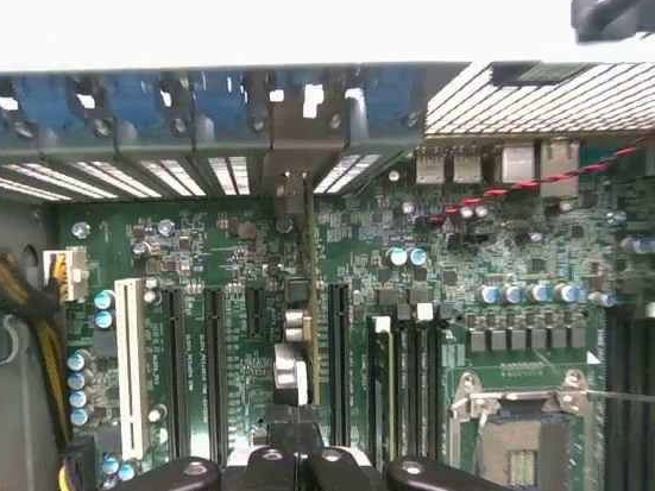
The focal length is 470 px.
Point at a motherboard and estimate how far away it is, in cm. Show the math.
Position in the image: (439, 306)
Edge pixels: (70, 356), (603, 336)
Size in pixels = sqrt((603 - 70)^2 + (356 - 336)^2) = 533 px
Actual size: about 26.9 cm
Depth = focal length * actual size / size in pixels = 470 * 26.9 / 533 = 23.7 cm
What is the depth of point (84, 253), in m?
0.23
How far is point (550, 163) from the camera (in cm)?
20.6
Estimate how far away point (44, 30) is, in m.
0.08
